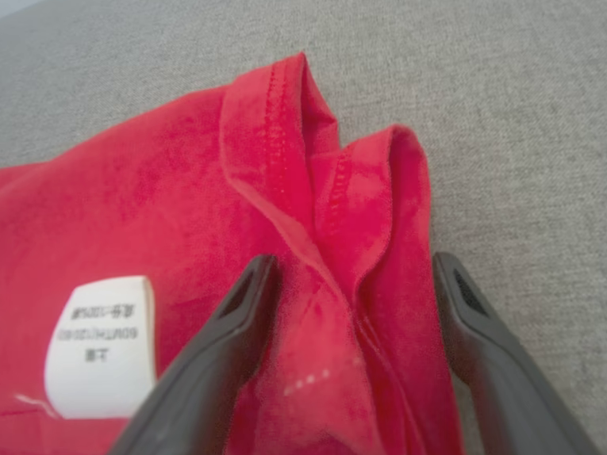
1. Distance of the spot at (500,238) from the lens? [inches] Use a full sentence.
Along the camera's viewing axis, the spot at (500,238) is 3.6 inches out.
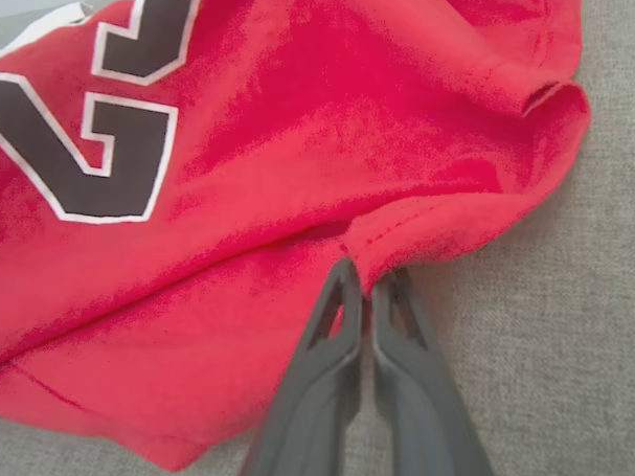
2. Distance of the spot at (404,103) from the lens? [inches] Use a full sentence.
Along the camera's viewing axis, the spot at (404,103) is 5.8 inches out.
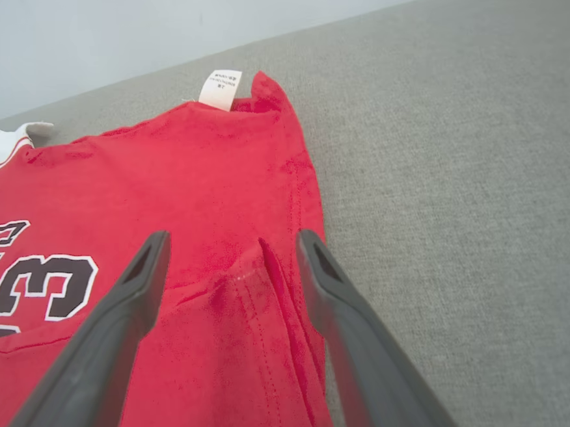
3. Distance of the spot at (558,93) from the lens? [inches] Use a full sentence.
Along the camera's viewing axis, the spot at (558,93) is 8.4 inches out.
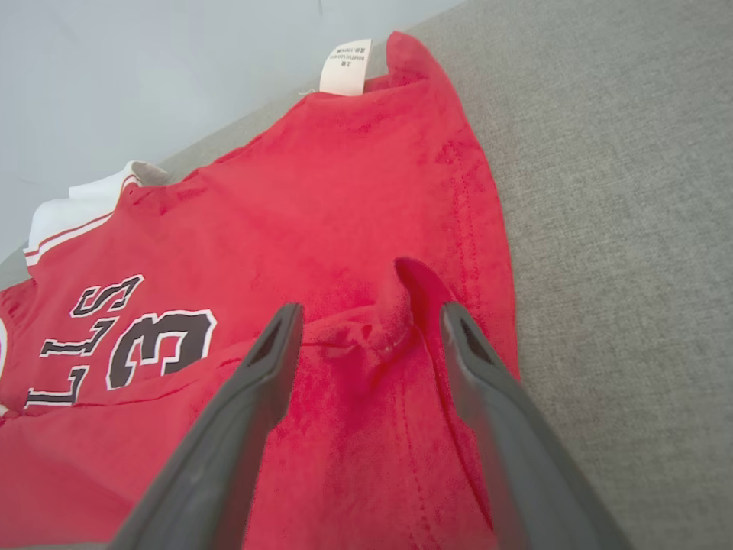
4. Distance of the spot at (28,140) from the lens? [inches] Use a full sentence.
Along the camera's viewing axis, the spot at (28,140) is 20.4 inches out.
